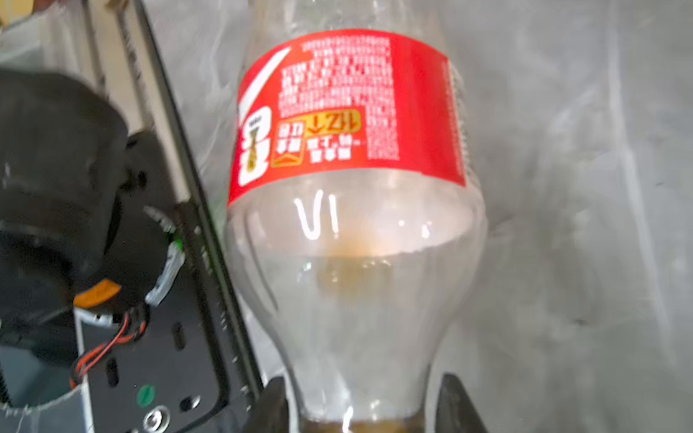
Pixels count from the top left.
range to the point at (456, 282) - 8.2 centimetres
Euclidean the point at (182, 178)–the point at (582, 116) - 28.7 centimetres
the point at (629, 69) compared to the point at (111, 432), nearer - the point at (111, 432)
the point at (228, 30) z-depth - 36.4 centimetres
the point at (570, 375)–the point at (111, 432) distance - 24.8 centimetres
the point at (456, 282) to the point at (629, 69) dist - 30.0 centimetres
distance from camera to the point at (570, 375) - 23.0 centimetres
